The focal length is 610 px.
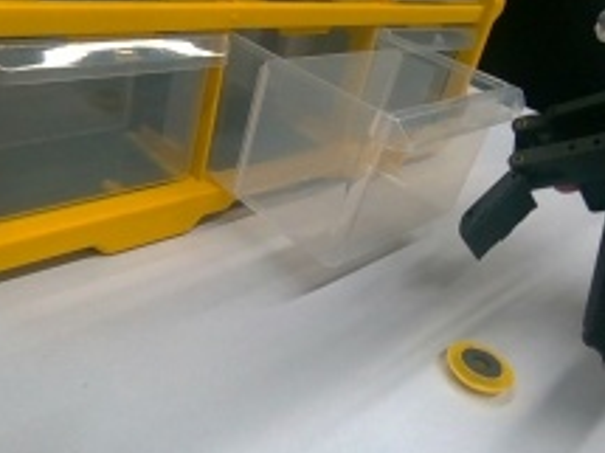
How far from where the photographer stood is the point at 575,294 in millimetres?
369

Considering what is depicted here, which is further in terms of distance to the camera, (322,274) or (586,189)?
(322,274)

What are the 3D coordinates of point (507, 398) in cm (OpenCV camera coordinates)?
(8.7, 7.3, 27.8)

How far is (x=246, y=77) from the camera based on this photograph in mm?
283

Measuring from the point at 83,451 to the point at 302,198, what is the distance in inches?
5.71

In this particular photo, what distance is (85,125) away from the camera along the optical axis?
0.258 metres

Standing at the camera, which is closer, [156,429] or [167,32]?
[156,429]

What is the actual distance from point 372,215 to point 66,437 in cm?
16.4

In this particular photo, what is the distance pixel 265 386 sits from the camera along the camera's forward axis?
0.247 metres

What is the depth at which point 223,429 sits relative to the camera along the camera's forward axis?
0.735ft

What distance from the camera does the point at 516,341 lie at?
316 millimetres

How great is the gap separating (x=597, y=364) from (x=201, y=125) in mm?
226

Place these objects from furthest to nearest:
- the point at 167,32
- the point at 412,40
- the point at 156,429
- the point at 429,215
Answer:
the point at 412,40
the point at 429,215
the point at 167,32
the point at 156,429

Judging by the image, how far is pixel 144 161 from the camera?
292 mm

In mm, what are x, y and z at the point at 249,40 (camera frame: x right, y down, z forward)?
(-25, -87, 279)

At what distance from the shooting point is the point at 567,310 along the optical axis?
351 mm

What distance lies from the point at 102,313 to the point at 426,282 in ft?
0.566

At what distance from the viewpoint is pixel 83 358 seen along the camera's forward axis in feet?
0.765

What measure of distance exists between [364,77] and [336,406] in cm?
18.5

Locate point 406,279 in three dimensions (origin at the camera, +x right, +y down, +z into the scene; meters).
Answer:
(0.054, 0.028, 0.338)

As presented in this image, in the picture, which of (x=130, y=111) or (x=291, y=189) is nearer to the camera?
(x=130, y=111)

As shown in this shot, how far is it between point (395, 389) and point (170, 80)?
168 mm

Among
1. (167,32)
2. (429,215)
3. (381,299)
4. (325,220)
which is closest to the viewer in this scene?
(167,32)
